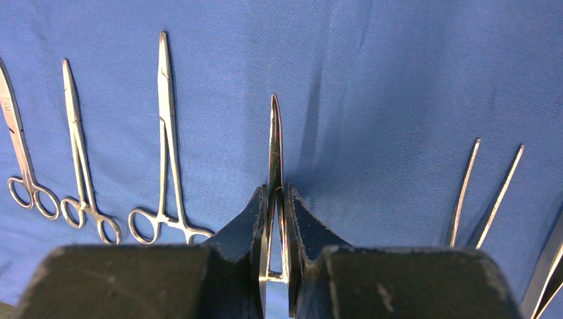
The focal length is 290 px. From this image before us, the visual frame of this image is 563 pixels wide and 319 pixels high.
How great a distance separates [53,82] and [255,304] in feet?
0.62

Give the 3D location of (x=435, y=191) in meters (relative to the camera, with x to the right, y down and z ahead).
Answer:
(0.069, 0.014, 0.126)

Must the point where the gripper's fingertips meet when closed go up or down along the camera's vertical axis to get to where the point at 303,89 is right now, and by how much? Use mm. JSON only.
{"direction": "up", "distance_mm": 48}

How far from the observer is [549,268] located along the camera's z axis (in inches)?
4.85

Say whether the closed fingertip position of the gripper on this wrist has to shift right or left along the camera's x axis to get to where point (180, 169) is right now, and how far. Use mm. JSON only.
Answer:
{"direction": "left", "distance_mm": 57}

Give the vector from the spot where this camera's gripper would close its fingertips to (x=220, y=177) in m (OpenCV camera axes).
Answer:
(-0.032, -0.007, 0.011)

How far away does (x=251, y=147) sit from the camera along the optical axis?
0.480 feet

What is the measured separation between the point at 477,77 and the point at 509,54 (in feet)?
0.04

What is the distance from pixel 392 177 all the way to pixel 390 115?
2.9 cm

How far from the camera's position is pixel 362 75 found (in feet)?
0.38

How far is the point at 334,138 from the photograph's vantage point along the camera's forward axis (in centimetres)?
13.1

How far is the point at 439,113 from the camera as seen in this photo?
0.373ft

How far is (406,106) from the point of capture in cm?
11.6

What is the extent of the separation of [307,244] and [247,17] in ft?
0.32

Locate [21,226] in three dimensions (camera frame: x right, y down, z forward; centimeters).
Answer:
(-22.4, 5.7, 24.7)

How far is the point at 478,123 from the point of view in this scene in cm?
11.1

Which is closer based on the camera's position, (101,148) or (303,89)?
(303,89)

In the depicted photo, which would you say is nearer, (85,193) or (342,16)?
(342,16)

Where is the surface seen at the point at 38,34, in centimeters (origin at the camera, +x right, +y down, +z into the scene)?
(-13.6, -7.1, 16.0)

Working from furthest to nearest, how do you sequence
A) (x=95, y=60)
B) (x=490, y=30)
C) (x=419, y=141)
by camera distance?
(x=95, y=60) > (x=419, y=141) > (x=490, y=30)

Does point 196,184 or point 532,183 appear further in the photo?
point 196,184

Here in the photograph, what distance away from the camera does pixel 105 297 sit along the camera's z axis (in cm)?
3.0

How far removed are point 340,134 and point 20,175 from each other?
24.7 cm

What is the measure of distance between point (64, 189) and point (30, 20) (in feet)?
0.37

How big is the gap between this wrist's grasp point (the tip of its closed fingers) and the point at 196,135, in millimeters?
53

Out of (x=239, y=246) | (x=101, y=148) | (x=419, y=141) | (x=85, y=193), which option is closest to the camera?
(x=239, y=246)

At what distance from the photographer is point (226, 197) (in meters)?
0.17
